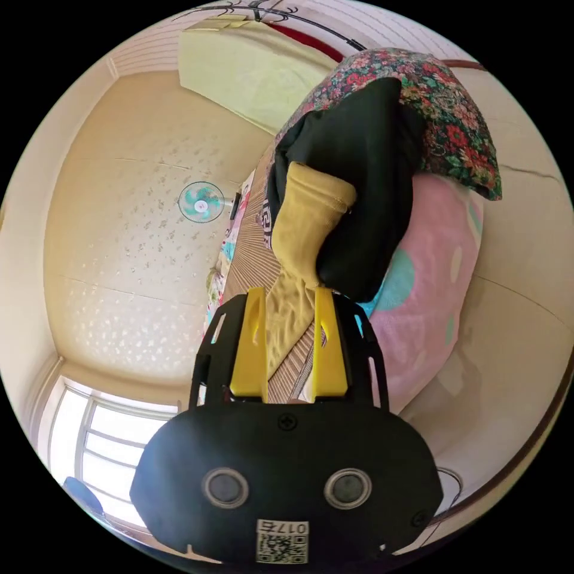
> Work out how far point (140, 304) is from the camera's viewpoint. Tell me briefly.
Point (140, 304) is at a depth of 150.7 cm.
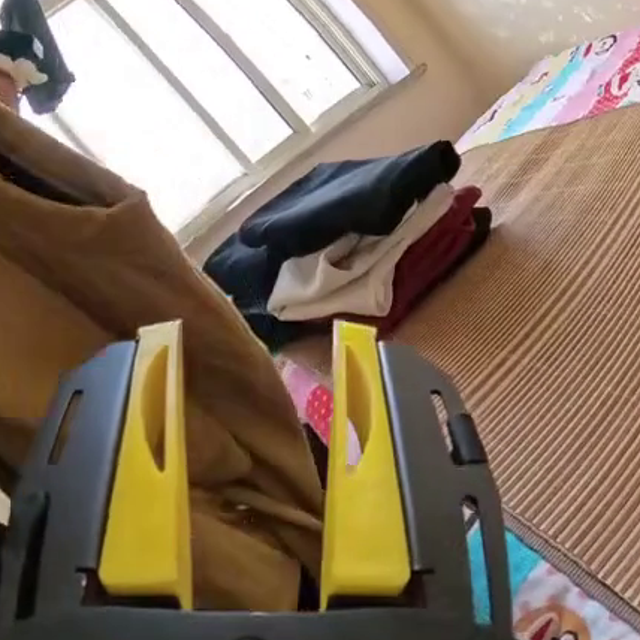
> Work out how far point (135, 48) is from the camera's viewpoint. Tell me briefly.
Point (135, 48) is at a depth of 169.1 cm.
